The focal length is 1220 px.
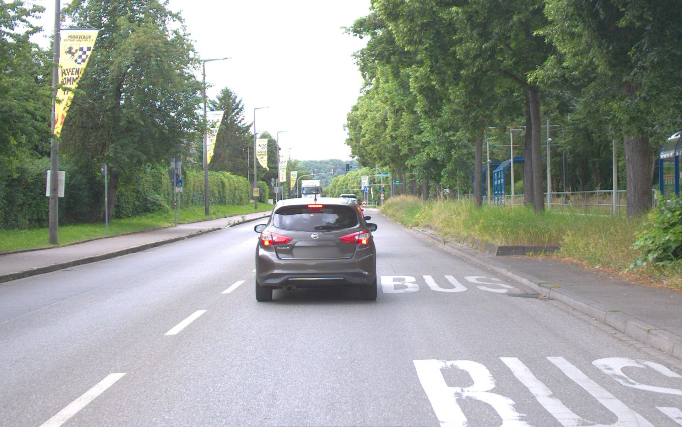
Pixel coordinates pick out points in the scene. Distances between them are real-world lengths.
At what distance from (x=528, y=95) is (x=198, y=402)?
32.5 meters

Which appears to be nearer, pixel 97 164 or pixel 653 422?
pixel 653 422

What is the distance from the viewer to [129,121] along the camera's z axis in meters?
56.5

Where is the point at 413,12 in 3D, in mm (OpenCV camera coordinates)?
(1627, -4261, 26559)

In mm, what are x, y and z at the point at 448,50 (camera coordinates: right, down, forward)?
(2915, -4171, 32284)

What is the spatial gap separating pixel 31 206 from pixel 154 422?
41444 mm

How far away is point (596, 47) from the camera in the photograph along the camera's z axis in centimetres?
2247

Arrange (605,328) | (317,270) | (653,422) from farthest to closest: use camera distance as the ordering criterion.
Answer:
1. (317,270)
2. (605,328)
3. (653,422)

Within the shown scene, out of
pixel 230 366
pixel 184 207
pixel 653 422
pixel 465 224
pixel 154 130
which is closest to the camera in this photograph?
pixel 653 422

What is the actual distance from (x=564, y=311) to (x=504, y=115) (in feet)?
81.1

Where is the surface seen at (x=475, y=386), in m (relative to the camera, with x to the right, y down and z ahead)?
(1.10, 1.42, 9.80)

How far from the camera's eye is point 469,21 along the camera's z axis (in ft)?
99.5

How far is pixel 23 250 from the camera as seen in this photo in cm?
3378

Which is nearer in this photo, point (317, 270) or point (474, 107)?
point (317, 270)

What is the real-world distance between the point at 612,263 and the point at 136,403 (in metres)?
15.8

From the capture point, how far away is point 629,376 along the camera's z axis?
10391mm

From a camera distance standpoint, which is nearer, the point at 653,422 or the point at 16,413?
the point at 653,422

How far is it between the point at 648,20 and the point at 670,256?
13.4ft

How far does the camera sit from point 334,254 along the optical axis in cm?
1688

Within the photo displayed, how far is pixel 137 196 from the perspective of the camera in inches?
2811

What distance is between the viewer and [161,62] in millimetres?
55084

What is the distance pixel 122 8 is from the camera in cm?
5673

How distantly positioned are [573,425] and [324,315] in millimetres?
7693
